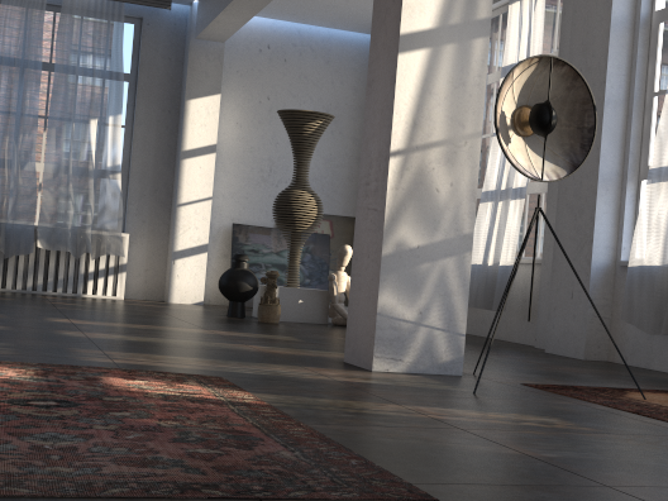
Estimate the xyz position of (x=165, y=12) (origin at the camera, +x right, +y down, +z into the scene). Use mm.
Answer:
(-2255, -3191, 15209)

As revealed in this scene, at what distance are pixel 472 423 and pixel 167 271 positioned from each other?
10.9 metres

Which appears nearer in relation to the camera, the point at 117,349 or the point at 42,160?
the point at 117,349

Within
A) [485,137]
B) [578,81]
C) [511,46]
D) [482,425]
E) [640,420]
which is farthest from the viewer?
[485,137]

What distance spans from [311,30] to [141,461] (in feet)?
43.3

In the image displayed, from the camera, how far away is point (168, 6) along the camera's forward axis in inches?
587

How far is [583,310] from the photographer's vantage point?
31.1 ft

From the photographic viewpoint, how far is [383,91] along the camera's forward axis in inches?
272

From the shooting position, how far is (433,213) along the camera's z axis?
6770mm

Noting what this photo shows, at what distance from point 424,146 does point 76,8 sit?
9.15 meters

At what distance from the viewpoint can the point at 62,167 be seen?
14.5m

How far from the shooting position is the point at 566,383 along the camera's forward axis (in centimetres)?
680

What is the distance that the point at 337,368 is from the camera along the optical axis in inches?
261

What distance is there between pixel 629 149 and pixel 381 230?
3586 millimetres

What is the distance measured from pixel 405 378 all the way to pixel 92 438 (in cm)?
311

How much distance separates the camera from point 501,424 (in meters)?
4.55

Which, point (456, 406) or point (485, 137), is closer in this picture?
point (456, 406)

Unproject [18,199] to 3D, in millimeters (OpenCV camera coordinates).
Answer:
(-3904, -632, 14153)

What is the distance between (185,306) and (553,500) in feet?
37.0

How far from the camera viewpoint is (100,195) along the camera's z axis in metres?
14.5

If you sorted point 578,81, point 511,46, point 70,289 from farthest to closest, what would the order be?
point 70,289 > point 511,46 > point 578,81

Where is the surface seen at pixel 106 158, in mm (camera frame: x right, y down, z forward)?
(-2915, -1178, 14635)

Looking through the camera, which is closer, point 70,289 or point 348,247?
point 348,247
